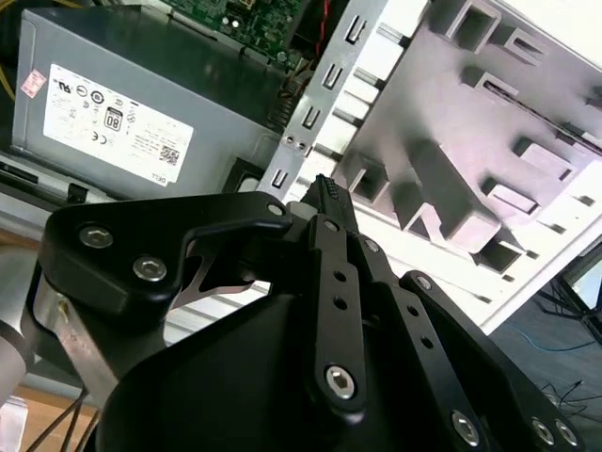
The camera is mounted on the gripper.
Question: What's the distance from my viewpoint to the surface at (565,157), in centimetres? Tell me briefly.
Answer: Along the camera's viewing axis, the surface at (565,157) is 35.7cm out.

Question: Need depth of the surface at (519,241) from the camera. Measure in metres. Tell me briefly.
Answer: The distance between the lens and the surface at (519,241) is 0.418m.

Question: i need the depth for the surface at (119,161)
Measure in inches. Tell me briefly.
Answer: From the viewpoint of this photo, the surface at (119,161) is 8.5in away.

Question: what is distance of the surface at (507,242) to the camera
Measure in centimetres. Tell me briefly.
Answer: The z-distance from the camera to the surface at (507,242) is 36.7cm.

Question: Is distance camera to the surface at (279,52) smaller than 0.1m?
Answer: No

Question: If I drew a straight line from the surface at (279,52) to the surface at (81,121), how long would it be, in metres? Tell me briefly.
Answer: Measured in 3D, the distance from the surface at (279,52) to the surface at (81,121) is 0.174m.

